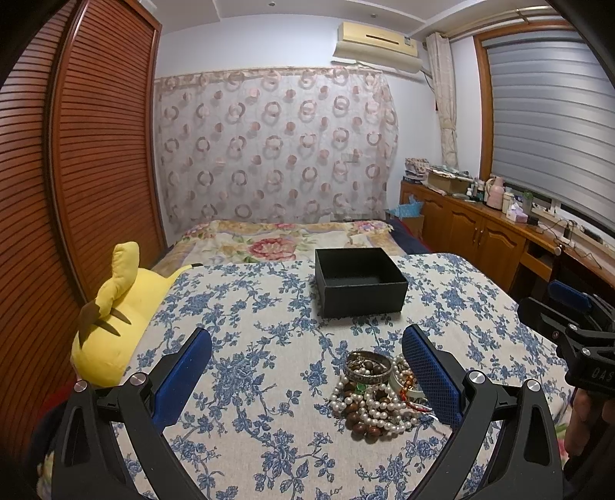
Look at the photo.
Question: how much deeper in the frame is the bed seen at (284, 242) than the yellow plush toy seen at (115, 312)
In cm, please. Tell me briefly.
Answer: 88.9cm farther.

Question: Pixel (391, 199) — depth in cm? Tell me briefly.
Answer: Maybe 231.5cm.

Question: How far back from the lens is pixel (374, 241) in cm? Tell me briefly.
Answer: 132.6cm.

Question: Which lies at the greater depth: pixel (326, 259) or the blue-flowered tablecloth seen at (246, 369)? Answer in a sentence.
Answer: The more distant is pixel (326, 259).

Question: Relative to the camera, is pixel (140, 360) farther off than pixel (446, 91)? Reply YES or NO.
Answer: NO

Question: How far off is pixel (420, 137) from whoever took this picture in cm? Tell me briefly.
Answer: Estimated at 204.1cm.

